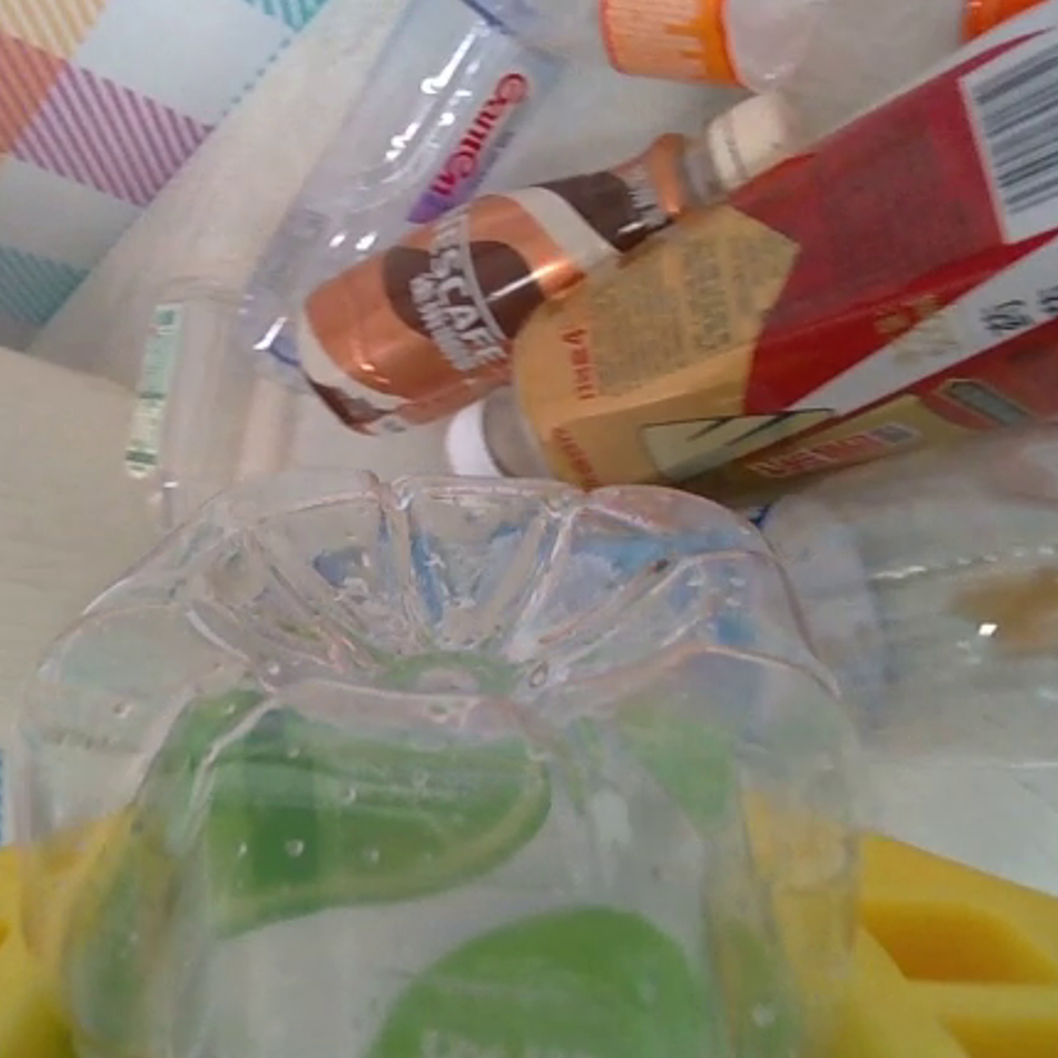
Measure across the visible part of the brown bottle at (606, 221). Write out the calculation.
Physical span ≈ 16.1 cm
Endpoints: (316, 390), (789, 116)
Span in the image = √((789 - 316)² + (390 - 116)²) = 547 px
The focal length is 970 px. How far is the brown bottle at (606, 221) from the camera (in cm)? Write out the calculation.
Distance = focal length × physical span / span in the image = 970 × 16.1 / 547 = 28.6 cm
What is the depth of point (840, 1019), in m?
0.06
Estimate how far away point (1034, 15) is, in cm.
16.7
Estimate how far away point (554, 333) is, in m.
0.24
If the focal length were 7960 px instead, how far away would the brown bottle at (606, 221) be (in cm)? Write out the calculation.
Distance = focal length × physical span / span in the image = 7960 × 16.1 / 547 = 234.3 cm
